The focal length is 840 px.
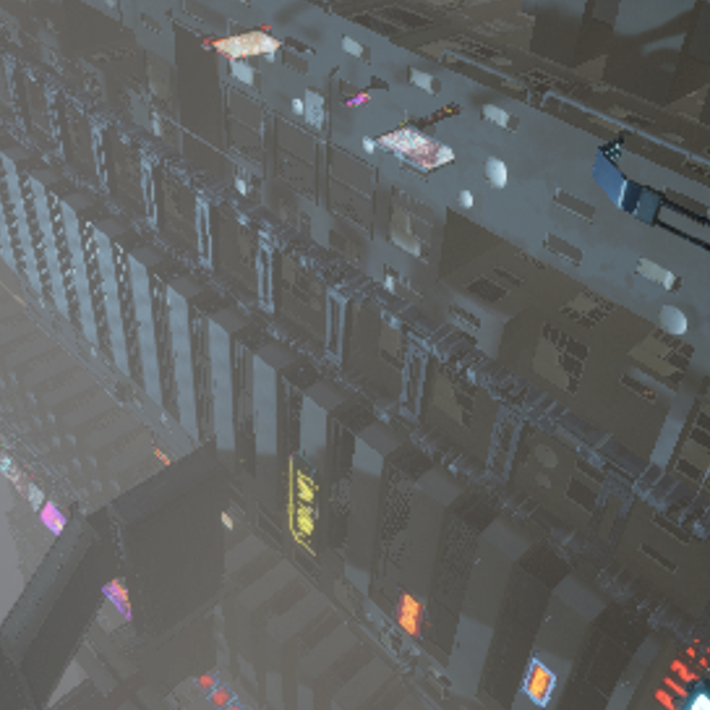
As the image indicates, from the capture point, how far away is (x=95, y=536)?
1540 inches

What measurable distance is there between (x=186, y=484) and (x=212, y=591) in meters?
11.0

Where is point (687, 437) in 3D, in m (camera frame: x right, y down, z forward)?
(10.19, 2.45, 25.00)

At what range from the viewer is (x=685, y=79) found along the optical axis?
21299 mm

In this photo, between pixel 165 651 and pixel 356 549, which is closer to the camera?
pixel 356 549

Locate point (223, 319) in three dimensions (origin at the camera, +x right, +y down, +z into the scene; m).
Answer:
(-5.48, -1.61, 35.91)

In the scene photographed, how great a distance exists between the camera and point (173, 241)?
125 feet

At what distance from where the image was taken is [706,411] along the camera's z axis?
79.0ft

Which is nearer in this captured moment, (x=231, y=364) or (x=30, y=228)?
(x=231, y=364)

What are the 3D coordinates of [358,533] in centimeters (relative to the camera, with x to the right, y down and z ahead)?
(27, 715, 3475)

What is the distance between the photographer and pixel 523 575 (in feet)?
92.7

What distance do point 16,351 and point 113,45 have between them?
119 feet

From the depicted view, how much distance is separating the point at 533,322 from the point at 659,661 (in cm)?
1193

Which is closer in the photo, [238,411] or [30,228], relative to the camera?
[238,411]

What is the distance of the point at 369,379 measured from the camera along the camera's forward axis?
105ft

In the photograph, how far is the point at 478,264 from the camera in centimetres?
2963

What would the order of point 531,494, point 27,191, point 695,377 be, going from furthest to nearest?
point 27,191, point 531,494, point 695,377

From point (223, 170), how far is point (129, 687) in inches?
1238

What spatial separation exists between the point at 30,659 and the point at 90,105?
2365cm

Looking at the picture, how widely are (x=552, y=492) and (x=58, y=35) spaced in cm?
3194

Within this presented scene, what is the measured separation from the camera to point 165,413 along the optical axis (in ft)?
160

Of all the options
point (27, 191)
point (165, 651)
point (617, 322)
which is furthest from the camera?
point (165, 651)

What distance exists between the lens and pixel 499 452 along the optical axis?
28.0 meters
